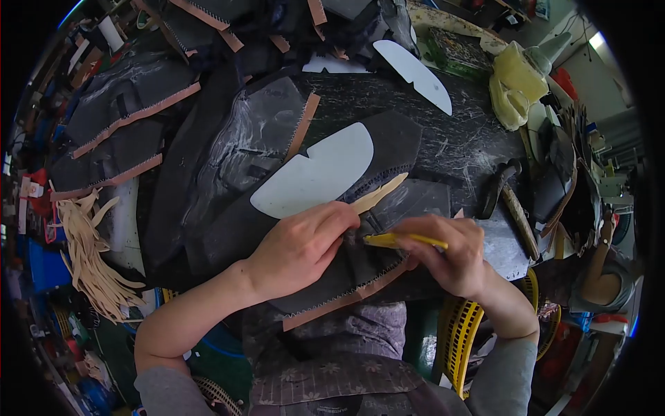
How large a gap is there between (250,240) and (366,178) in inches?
5.97

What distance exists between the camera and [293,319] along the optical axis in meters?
0.242

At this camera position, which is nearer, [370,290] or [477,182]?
[370,290]

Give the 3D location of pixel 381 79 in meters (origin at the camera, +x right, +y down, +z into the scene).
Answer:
(0.087, -0.216, 0.284)

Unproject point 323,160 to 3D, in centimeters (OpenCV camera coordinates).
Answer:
(-0.4, -6.4, 25.4)

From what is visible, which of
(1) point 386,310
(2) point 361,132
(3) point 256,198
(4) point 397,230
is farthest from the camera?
(1) point 386,310

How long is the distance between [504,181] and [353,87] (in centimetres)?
29.1

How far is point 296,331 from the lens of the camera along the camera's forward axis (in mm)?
354

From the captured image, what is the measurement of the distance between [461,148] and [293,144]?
0.865 feet

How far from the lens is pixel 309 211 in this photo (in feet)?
0.660

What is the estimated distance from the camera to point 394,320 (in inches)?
15.77

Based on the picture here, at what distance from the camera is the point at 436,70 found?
29.7cm

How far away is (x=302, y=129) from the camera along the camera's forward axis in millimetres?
271

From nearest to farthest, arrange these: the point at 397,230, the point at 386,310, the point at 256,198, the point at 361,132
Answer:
1. the point at 397,230
2. the point at 256,198
3. the point at 361,132
4. the point at 386,310

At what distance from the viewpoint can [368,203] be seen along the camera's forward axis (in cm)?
26.1

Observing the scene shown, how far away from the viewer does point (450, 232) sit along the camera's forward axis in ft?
0.478

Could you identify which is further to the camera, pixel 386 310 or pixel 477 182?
pixel 386 310

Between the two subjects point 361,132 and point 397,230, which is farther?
point 361,132

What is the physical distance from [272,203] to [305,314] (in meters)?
0.143

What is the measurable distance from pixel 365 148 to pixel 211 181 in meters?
0.203

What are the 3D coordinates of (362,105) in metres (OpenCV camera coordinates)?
(0.052, -0.158, 0.280)

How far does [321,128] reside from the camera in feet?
0.900

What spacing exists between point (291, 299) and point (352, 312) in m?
0.182
